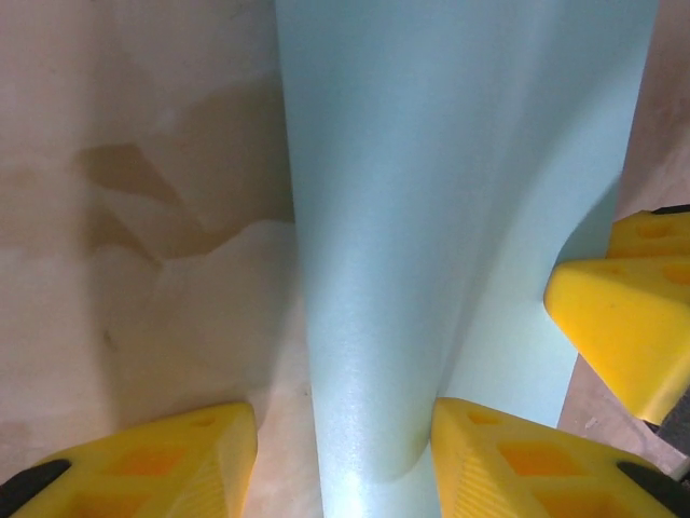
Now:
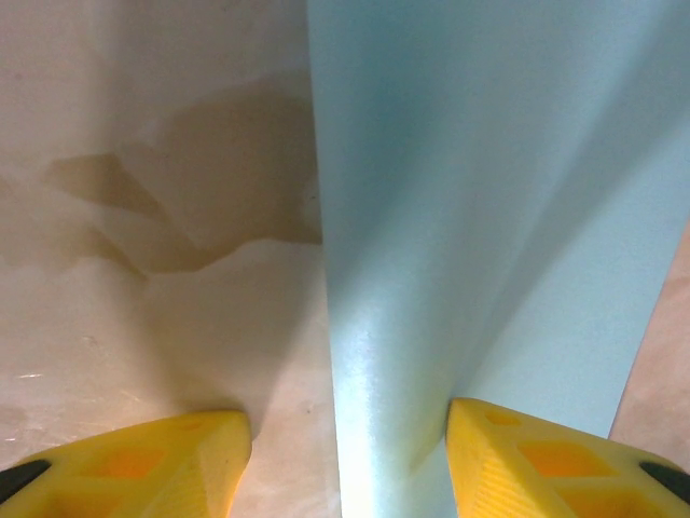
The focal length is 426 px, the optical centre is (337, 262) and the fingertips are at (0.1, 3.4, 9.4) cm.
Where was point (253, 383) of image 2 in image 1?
[256, 371]
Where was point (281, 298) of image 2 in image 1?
[278, 280]
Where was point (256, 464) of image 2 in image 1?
[261, 457]
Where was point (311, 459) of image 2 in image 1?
[310, 446]
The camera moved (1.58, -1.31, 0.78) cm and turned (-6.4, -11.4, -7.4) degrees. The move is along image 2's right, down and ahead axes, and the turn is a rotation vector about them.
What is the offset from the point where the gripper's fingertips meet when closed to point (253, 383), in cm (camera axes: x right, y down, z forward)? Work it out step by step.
Same point in image 1: (256, 371)
Lens distortion: small
Corrected for the turn = (256, 371) rotated by (6.4, 11.4, 7.4) degrees = (333, 314)
Disparity in x = 333 - 253 = 80 px
Pixels from centre = 333 - 337 = -4 px
Depth = (focal length * move right - pixels from centre * move ahead) / disparity = (426 * 1.58 - (-4) * 0.78) / 80 = (673.08 - (-3.12)) / 80 = 676.2 / 80 = 8.5 cm
Right of the camera = (x - centre x) * depth / focal length = (253 - 337) * 8.5 / 426 = -1.7 cm
Down from the camera = (y - centre y) * depth / focal length = (383 - 262) * 8.5 / 426 = 2.4 cm
From the fingertips = (right, down, depth) - fingertips = (-1.7, 2.4, 8.5) - (0.1, 3.4, 9.4) = (-1.8, -1.0, -0.9) cm
Between the fingers? maybe
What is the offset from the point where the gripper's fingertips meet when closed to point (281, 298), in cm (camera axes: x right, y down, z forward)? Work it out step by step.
Same point in image 1: (278, 280)
Lens distortion: small
Corrected for the turn = (278, 280) rotated by (6.4, 11.4, 7.4) degrees = (364, 230)
Disparity in x = 364 - 281 = 83 px
Pixels from centre = 364 - 337 = 27 px
Depth = (focal length * move right - pixels from centre * move ahead) / disparity = (426 * 1.58 - 27 * 0.78) / 83 = (673.08 - 21.06) / 83 = 652.02 / 83 = 7.9 cm
Right of the camera = (x - centre x) * depth / focal length = (281 - 337) * 7.9 / 426 = -1.0 cm
Down from the camera = (y - centre y) * depth / focal length = (298 - 262) * 7.9 / 426 = 0.7 cm
From the fingertips = (right, down, depth) - fingertips = (-1.0, 0.7, 7.9) - (0.1, 3.4, 9.4) = (-1.1, -2.7, -1.5) cm
Between the fingers? no
